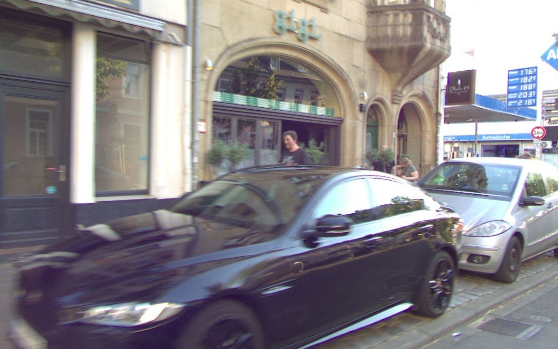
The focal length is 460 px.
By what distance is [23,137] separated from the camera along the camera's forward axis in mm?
10868

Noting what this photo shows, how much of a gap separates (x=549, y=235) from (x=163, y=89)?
619 cm

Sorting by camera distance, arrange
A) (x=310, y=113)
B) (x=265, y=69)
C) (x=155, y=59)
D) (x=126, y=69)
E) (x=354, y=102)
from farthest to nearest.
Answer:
(x=265, y=69), (x=354, y=102), (x=310, y=113), (x=126, y=69), (x=155, y=59)

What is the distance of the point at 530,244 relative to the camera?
6.68 m

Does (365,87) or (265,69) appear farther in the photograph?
(265,69)

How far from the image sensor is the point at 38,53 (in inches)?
346

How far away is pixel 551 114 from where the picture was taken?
40.1 m

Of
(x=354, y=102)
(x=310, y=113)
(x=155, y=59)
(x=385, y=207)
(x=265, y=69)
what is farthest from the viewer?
(x=265, y=69)

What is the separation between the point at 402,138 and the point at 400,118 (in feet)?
2.87

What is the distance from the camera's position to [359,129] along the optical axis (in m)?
11.7

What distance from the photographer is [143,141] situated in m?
7.77

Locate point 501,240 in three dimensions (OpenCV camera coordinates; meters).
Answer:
(2.72, 0.79, 6.08)

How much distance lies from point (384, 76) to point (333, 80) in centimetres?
192

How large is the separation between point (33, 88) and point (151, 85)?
1933 mm

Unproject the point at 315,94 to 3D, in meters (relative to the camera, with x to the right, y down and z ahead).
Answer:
(0.96, -2.08, 12.50)

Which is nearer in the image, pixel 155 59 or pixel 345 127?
pixel 155 59

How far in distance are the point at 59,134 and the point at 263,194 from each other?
3509mm

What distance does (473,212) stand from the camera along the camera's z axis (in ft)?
20.9

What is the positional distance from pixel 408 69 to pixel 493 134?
112ft

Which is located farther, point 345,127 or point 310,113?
point 345,127

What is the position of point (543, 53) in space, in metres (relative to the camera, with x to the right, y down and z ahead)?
(12.23, -5.46, 22.91)

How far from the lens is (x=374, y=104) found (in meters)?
12.8

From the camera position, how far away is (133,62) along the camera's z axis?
8098 mm
